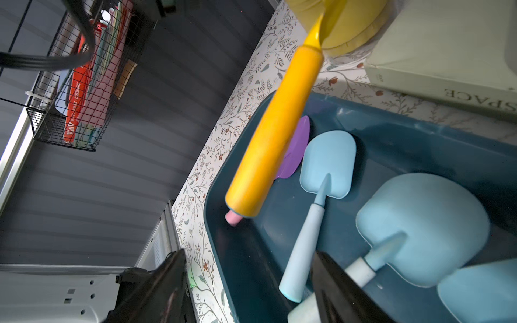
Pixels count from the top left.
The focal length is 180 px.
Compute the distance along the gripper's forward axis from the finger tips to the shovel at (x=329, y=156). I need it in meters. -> 0.158 m forward.
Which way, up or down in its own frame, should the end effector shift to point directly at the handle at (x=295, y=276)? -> It's down in the gripper's frame.
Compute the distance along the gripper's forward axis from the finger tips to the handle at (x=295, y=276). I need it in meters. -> 0.068 m forward.
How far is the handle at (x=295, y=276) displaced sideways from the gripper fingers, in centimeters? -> Close to 5.0 cm right.
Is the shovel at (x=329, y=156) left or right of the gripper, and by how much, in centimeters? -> Estimate: 10.5 cm right.
